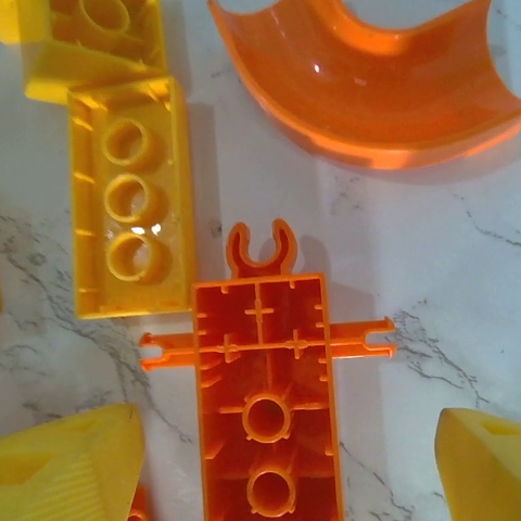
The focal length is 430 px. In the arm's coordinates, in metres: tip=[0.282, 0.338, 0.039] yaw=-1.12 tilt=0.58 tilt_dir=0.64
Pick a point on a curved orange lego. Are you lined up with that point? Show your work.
Curved orange lego: pixel (370, 97)
Spot straight below the gripper: (291, 426)
Offset right in the picture ≈ 0.019 m
Offset up in the picture ≈ 0.081 m
Picture right, in the arm's axes = (cos(yaw), sin(yaw)) = (cos(-1.12), sin(-1.12)) = (0.436, -0.900)
Picture up, in the arm's axes = (-sin(yaw), cos(yaw)) = (0.900, 0.436)
Move = offset right × picture right + offset up × picture up = 0.019 × (0.436, -0.900) + 0.081 × (0.900, 0.436) = (0.081, 0.018) m
Goal = tip + move = (0.282, 0.338) + (0.081, 0.018) = (0.363, 0.356) m
Distance to move = √(0.081² + 0.018²) = 0.083 m
Lined up (within 0.02 m)? 0.083 ≥ 0.02, so no
